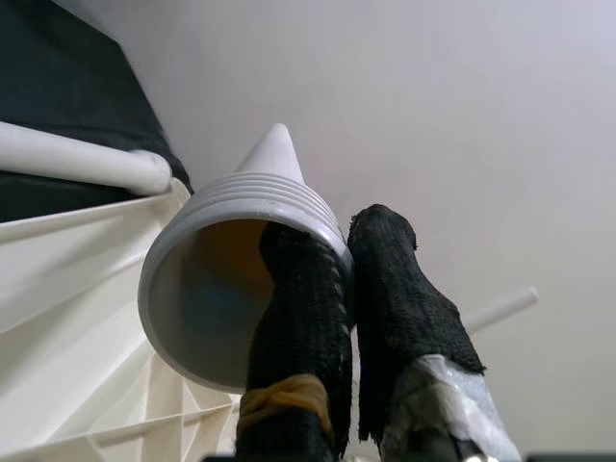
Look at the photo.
Seen from the camera, pixel (170, 311) lies at a depth of 98 mm.
In this photo, of pixel (444, 45) and pixel (438, 302), the more distant one is pixel (444, 45).
Between pixel (143, 236) and pixel (530, 27), the one more in the foreground is pixel (143, 236).
Pixel (452, 181) is at a depth of 625 mm.
In this image, the depth of pixel (166, 141) is roughly 645 mm.
